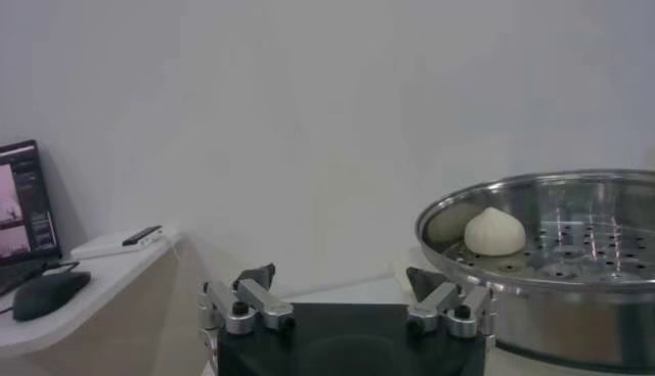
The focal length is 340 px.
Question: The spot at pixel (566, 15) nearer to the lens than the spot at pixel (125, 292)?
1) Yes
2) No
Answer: 1) Yes

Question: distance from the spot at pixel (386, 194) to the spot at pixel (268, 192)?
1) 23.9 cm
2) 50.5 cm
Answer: 1) 23.9 cm

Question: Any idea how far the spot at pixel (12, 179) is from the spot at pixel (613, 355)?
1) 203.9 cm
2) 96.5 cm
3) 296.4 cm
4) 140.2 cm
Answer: 2) 96.5 cm

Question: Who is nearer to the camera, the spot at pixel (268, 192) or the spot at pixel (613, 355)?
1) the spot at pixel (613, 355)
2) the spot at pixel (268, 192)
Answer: 1) the spot at pixel (613, 355)

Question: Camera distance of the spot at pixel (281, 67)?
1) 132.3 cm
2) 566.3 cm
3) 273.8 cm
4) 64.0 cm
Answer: 4) 64.0 cm

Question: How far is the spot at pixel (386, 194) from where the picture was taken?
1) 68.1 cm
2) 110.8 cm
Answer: 1) 68.1 cm

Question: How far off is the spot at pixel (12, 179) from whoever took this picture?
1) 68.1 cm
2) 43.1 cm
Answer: 1) 68.1 cm

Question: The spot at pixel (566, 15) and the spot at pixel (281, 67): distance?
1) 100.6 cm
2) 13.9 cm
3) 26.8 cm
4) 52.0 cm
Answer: 4) 52.0 cm

